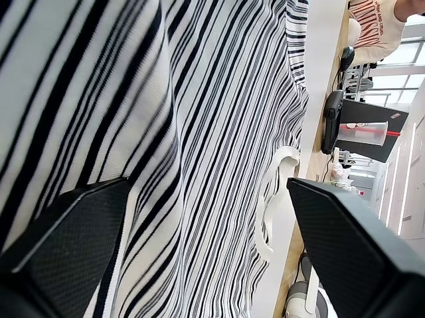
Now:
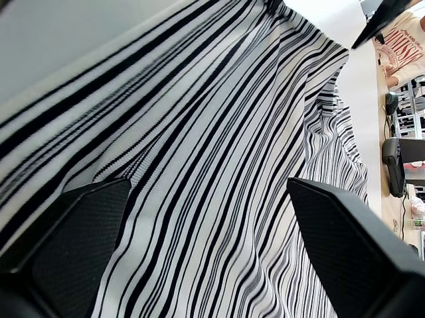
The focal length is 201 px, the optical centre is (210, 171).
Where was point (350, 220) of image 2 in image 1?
on the gripper
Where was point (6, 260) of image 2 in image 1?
on the gripper
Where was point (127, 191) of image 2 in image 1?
on the gripper
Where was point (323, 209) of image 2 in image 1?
on the gripper
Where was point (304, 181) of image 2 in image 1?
on the gripper
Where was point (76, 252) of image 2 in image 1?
on the gripper
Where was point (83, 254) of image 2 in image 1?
on the gripper
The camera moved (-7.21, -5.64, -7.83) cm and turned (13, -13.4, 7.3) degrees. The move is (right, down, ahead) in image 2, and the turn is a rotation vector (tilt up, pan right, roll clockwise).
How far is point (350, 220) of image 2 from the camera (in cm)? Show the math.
In image 1: it moves with the camera, so can't triangulate
Depth ~ 5.8 cm
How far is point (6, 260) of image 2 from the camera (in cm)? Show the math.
In image 1: it moves with the camera, so can't triangulate
Depth ~ 4.8 cm
